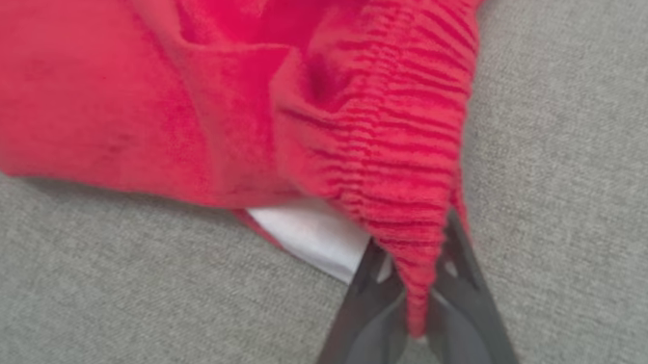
**Question:** How far off is the gathered elastic waistband at (410, 110) from whoever took this picture? Answer in m. Digits only.
**Answer:** 0.090

**Question:** I'd like to know the distance between the spot at pixel (598, 328) and the gathered elastic waistband at (410, 110). Answer in m. Digits only.
**Answer:** 0.065

**Question:** which of the spot at pixel (427, 163) and the spot at pixel (3, 149) does the camera see from farther away
**Answer:** spot at pixel (3, 149)

